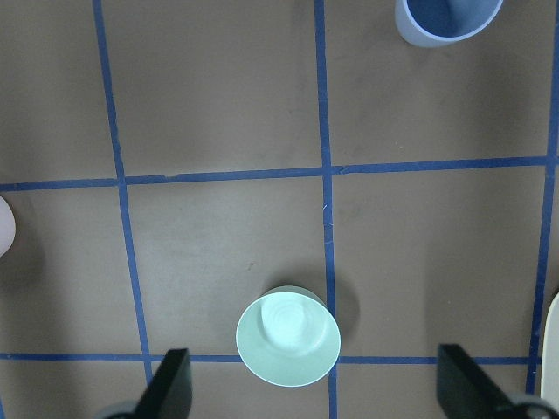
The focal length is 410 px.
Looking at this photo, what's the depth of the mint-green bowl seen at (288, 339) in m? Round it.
0.50m from the camera.

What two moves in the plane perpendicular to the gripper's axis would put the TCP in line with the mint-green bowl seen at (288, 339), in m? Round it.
It's 0.01m to the left and 0.14m down in the gripper's frame.

